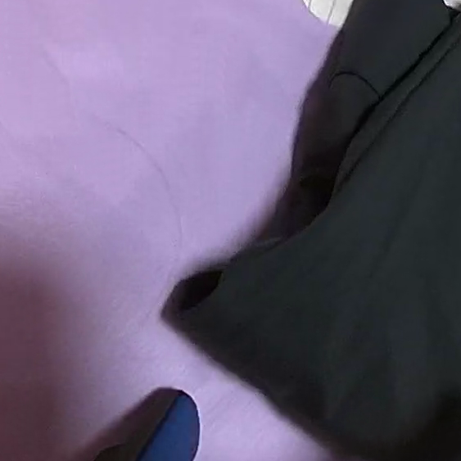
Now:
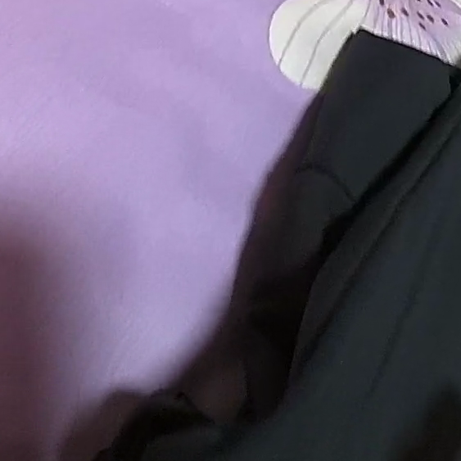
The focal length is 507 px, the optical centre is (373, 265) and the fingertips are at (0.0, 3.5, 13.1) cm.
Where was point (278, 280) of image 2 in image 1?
[321, 154]
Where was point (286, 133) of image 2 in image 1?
[320, 57]
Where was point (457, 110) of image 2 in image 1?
[455, 33]
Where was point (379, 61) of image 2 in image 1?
[389, 1]
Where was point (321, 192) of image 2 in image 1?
[355, 94]
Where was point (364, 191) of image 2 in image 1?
[387, 88]
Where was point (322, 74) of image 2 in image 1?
[343, 13]
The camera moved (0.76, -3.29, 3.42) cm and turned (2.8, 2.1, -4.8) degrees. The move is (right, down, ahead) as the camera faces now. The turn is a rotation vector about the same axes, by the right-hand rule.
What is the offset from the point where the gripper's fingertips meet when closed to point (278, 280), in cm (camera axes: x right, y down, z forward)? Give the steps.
In image 1: (321, 154)
Lens distortion: small
With the camera's turn undone = (321, 154) rotated by (-2.8, -2.1, 4.8) degrees = (311, 175)
Parallax in y = 175 − 280 = -105 px
Pixels from centre = 175 − 265 = -90 px
Depth = (focal length × move down − pixels from centre × move ahead) / parallax = (507 × (-3.29) − (-90) × 3.42) / (-105) = (-1668.03 − (-307.8)) / (-105) = -1360.23 / (-105) = 13.0 cm
Right of the camera = (x − centre x) × depth / focal length = (278 − 373) × 13.0 / 507 = -2.4 cm
Down from the camera = (y − centre y) × depth / focal length = (280 − 265) × 13.0 / 507 = 0.4 cm
From the fingertips = (right, down, depth) − fingertips = (-2.4, 0.4, 13.0) − (0.0, 3.5, 13.1) = (-2.4, -3.1, -0.1) cm
Between the fingers? no
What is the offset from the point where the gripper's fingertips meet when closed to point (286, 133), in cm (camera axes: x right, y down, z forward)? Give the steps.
In image 1: (320, 57)
Lens distortion: too large to triangulate
Estimated depth ≈ 16.8 cm
Right of the camera ≈ -3.0 cm
Down from the camera ≈ -4.6 cm
From the fingertips = (right, down, depth) − fingertips = (-3.0, -4.6, 16.8) − (0.0, 3.5, 13.1) = (-3.0, -8.1, 3.7) cm
Between the fingers? no
